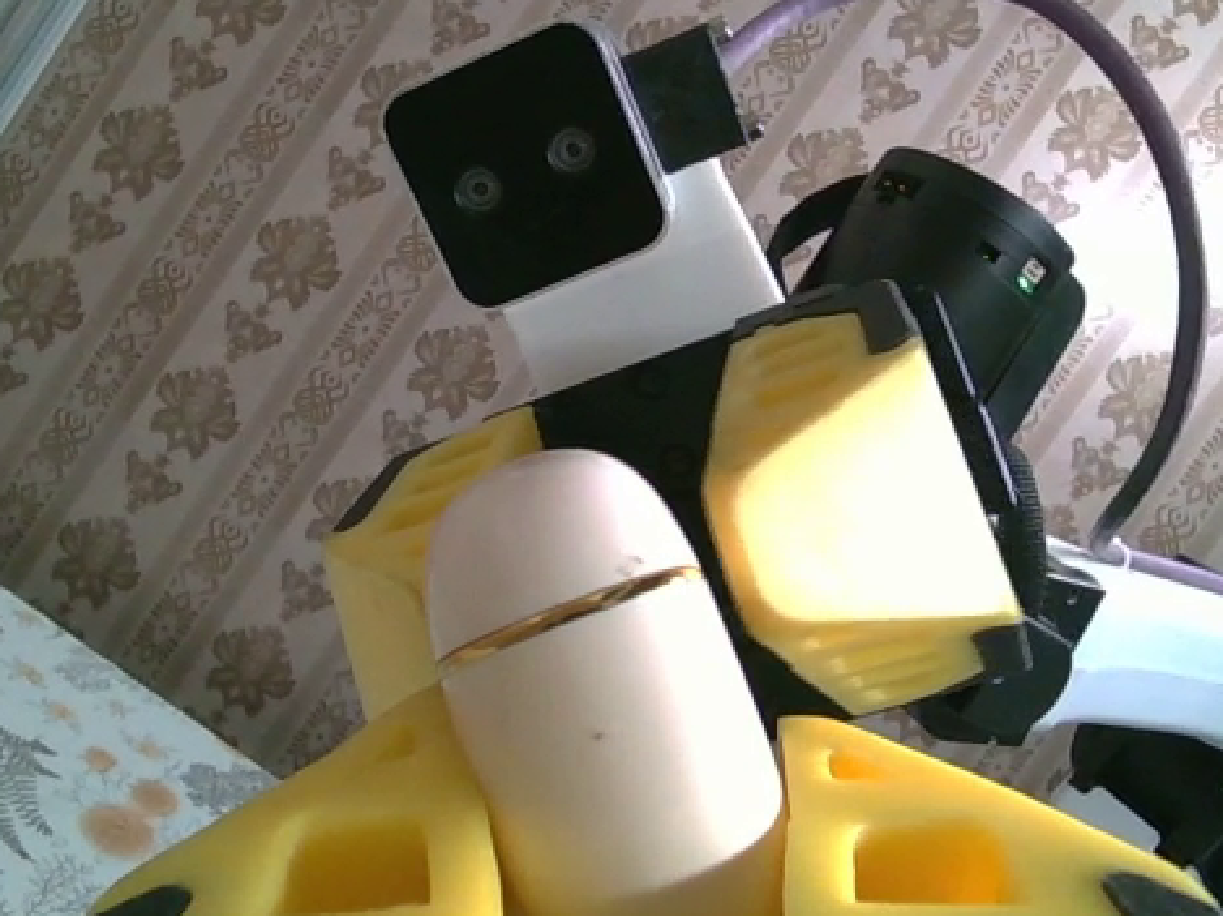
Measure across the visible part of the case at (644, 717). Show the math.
Physical size ≈ 2.1 cm
Edge pixels: (478, 778), (748, 680)
Size in pixels = √((748 − 478)² + (778 − 680)²) = 287 px
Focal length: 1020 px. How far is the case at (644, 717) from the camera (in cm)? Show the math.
Depth = focal length × physical size ÷ size in pixels = 1020 × 2.1 ÷ 287 = 7.5 cm
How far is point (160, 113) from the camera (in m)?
0.740
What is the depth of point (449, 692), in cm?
7.5
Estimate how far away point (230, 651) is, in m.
0.752
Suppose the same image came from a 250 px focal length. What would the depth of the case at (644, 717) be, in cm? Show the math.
Depth = focal length × physical size ÷ size in pixels = 250 × 2.1 ÷ 287 = 1.8 cm
